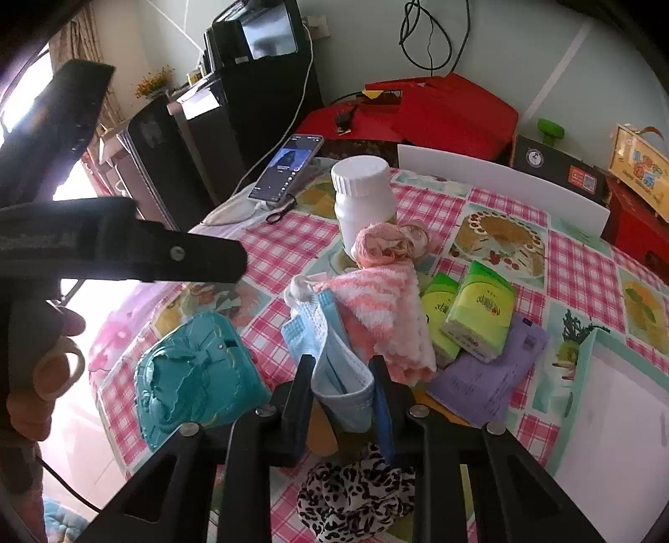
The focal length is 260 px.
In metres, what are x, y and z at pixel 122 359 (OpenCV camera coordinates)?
(-0.268, 0.081, 0.226)

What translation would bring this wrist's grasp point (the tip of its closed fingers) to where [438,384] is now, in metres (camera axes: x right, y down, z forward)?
(0.068, 0.027, 0.033)

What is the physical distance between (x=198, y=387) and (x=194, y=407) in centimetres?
1.1

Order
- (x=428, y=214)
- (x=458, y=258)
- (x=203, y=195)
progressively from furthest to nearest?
(x=203, y=195), (x=428, y=214), (x=458, y=258)

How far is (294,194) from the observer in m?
0.389

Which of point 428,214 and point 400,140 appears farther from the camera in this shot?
point 400,140

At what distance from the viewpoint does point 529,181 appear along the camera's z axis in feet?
0.962

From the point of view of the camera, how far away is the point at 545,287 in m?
0.199

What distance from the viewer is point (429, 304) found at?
182mm

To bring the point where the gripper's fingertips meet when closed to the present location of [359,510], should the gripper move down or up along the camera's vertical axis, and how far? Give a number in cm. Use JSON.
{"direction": "down", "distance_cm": 7.9}

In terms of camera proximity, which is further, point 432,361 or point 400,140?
point 400,140

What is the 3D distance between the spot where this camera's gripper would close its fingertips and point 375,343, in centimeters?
2.2

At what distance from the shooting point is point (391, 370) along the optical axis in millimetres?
134

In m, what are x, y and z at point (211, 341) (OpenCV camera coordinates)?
(-0.069, 0.026, 0.125)

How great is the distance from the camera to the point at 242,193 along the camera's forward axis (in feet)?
1.374

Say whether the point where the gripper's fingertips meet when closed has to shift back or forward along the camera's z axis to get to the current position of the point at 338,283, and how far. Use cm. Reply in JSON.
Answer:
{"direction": "forward", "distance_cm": 3.3}

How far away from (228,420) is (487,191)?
40.4cm

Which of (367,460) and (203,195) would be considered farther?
(203,195)

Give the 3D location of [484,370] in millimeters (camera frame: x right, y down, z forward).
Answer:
(101, 53, 153)

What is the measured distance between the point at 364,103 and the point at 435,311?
0.574 meters

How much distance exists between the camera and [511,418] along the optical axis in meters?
0.137

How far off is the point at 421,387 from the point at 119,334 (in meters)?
0.370

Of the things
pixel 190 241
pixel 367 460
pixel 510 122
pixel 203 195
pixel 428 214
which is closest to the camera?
pixel 190 241

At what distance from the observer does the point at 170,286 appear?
0.290 m

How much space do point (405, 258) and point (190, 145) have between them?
82.5 cm

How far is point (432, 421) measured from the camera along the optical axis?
6.9 centimetres

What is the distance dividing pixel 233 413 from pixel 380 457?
3.16 inches
